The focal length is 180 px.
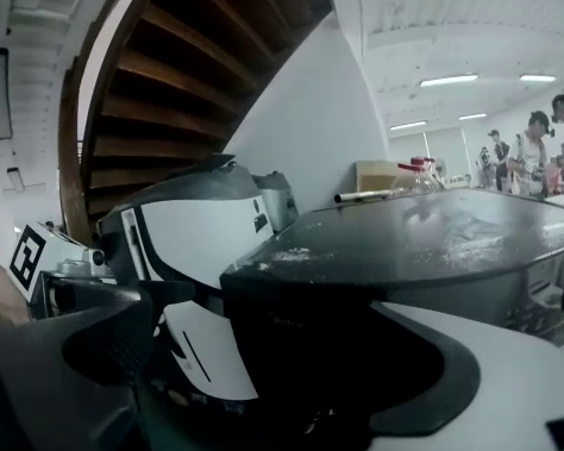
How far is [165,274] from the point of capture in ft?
1.52

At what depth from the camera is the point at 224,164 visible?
59.2 centimetres

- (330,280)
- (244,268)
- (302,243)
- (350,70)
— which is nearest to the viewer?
(330,280)

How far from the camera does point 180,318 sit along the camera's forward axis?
48.2cm

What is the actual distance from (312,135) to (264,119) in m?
0.48

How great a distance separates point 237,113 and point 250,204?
1.33 metres

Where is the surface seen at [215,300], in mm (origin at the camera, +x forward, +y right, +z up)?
(469, -182, -214)

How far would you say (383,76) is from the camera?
2250mm

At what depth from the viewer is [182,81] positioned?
2.834 feet

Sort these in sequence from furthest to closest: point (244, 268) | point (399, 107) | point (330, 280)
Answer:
point (399, 107), point (244, 268), point (330, 280)

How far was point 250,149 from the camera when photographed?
65.52 inches

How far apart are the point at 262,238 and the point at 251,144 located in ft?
4.34

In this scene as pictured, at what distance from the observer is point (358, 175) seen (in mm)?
1242

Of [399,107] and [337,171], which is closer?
[337,171]

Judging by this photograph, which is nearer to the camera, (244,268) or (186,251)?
(244,268)

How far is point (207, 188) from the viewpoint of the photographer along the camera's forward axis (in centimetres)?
47.1

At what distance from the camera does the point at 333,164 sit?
1.51m

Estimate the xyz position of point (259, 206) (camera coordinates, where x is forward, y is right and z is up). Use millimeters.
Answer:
(699, -86, 75)

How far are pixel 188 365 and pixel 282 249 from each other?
0.62 metres

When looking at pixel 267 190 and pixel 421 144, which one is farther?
pixel 421 144

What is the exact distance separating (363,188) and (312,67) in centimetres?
116.8

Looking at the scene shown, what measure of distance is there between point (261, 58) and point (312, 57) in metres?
0.47

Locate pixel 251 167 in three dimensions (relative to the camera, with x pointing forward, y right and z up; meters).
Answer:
(1.726, -0.299, 0.585)
